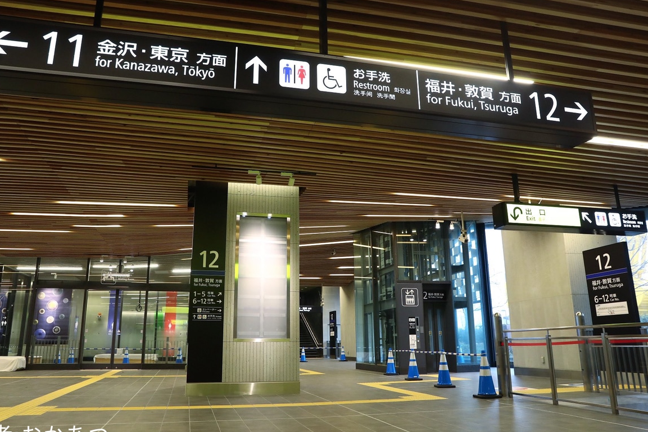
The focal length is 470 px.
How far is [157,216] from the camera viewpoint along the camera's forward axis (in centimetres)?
1075

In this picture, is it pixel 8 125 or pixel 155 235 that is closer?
pixel 8 125

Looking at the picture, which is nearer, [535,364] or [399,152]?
[399,152]

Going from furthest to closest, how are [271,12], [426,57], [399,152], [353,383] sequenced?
[353,383]
[399,152]
[426,57]
[271,12]

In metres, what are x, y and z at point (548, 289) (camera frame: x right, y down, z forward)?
(5.48, 1.78, 11.78)

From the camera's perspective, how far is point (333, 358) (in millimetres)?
24882

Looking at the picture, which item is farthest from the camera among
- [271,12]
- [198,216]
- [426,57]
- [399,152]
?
[198,216]

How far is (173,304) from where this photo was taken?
53.9ft

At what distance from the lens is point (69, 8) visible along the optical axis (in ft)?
13.1

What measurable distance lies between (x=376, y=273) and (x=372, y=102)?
1141 centimetres

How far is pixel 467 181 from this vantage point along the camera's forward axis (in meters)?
8.68

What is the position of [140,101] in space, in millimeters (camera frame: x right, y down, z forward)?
(-1269, -790, 3214)

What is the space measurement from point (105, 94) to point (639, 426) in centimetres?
637

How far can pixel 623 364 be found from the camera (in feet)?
22.2

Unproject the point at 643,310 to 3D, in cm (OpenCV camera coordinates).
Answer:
(706, 208, 1077)

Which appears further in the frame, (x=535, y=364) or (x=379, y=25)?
(x=535, y=364)

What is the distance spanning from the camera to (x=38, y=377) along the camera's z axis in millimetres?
12214

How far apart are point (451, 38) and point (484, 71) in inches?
28.0

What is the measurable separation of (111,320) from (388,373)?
31.5 ft

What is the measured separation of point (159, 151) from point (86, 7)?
296 centimetres

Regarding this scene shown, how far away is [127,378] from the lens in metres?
11.8

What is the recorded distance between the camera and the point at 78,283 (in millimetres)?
15936

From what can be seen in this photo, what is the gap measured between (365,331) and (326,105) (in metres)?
12.4
